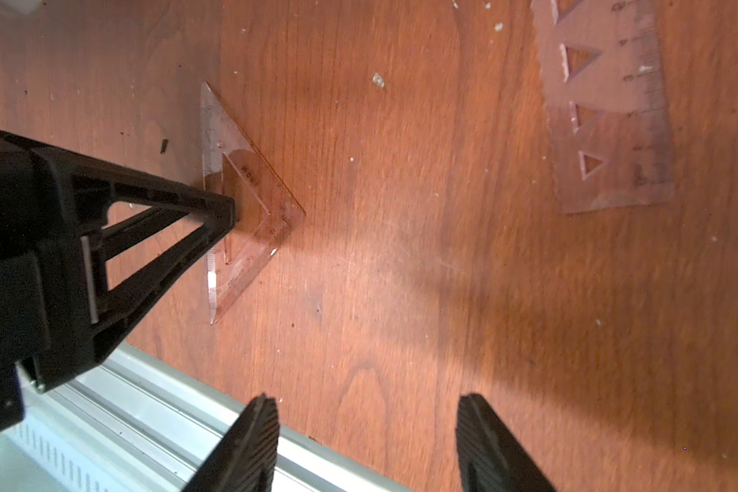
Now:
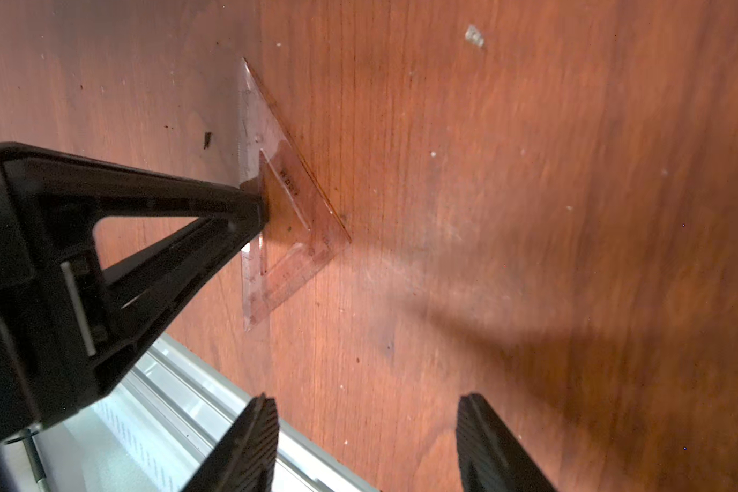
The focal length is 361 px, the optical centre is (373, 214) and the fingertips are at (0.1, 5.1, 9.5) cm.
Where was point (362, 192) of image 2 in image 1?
[299, 188]
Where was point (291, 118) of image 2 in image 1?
[246, 129]
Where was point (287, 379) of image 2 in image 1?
[229, 354]
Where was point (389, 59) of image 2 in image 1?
[321, 90]
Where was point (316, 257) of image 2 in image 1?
[274, 237]
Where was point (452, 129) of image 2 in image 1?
[364, 142]
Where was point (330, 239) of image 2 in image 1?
[288, 217]
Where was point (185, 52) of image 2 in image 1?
[147, 70]
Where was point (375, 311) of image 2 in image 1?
[307, 282]
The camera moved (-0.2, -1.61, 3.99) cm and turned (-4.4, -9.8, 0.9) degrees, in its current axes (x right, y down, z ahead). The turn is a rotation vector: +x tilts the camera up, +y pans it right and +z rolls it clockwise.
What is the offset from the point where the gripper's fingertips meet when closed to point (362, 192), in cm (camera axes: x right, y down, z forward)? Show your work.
Same point in image 1: (299, 188)
Lens distortion: small
Corrected for the turn = (299, 188) rotated by (4.4, 9.8, -0.9) degrees = (361, 161)
Shift in y = 161 - 192 = -31 px
Pixels from centre = 161 - 214 = -53 px
Depth = (focal length × move down - pixels from centre × move ahead) / shift = (361 × (-1.61) - (-53) × 3.99) / (-31) = (-581.21 - (-211.47)) / (-31) = -369.74 / (-31) = 11.9 cm
Right of the camera = (x - centre x) × depth / focal length = (362 - 373) × 11.9 / 361 = -0.4 cm
Down from the camera = (y - centre y) × depth / focal length = (192 - 214) × 11.9 / 361 = -0.7 cm
From the fingertips = (right, down, depth) - fingertips = (-0.4, -0.7, 11.9) - (0.1, 5.1, 9.5) = (-0.5, -5.8, 2.4) cm
Would the fingertips close on that exact spot? no
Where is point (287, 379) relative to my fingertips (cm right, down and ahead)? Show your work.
Same point in image 1: (229, 354)
Lens distortion: small
Corrected for the turn = (229, 354) rotated by (4.4, 9.8, -0.9) degrees = (301, 319)
Shift in y = 319 - 379 = -60 px
Pixels from centre = 319 - 214 = 105 px
Depth = (focal length × move down - pixels from centre × move ahead) / shift = (361 × (-1.61) - 105 × 3.99) / (-60) = (-581.21 - 418.95) / (-60) = -1000.16 / (-60) = 16.7 cm
Right of the camera ≈ -4.0 cm
Down from the camera ≈ 7.1 cm
From the fingertips = (right, down, depth) - fingertips = (-4.0, 7.1, 16.7) - (0.1, 5.1, 9.5) = (-4.1, 2.0, 7.2) cm
Would the fingertips close on that exact spot? no
